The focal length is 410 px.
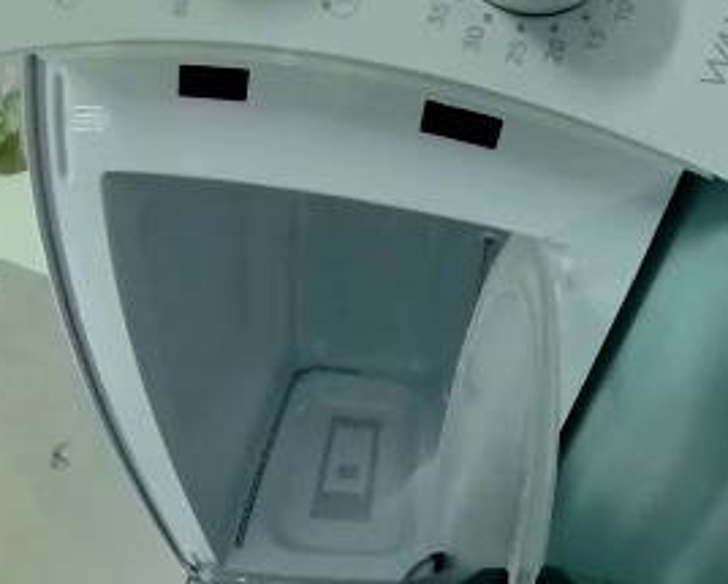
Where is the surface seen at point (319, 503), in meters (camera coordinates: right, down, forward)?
(-0.051, 0.191, 0.363)

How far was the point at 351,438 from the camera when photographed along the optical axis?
437 mm

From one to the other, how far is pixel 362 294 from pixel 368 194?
0.32 meters

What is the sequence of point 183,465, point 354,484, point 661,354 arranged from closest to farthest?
point 661,354 → point 183,465 → point 354,484

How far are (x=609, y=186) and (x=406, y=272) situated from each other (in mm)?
324

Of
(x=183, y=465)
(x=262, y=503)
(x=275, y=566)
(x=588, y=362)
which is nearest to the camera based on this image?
(x=588, y=362)

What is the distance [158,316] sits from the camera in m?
0.21

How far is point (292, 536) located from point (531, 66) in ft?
1.16

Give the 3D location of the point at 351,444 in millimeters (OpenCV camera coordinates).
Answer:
(-19, 159, 432)

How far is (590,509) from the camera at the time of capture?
154mm

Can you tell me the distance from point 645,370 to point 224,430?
0.921 ft

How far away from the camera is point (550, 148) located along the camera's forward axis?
0.12m

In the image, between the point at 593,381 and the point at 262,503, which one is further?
the point at 262,503

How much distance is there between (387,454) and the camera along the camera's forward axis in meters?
0.42

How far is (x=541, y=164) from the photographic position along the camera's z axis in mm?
127

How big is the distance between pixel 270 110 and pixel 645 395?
17.1 centimetres

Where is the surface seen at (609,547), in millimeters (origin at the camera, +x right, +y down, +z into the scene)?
(100, 111, 132)

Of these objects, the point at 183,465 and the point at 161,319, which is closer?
the point at 161,319

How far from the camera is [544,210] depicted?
13.4 cm

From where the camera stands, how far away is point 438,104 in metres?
0.13

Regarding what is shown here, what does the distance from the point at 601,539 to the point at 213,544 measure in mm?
264

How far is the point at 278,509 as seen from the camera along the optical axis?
34.3 cm

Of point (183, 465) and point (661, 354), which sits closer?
point (661, 354)
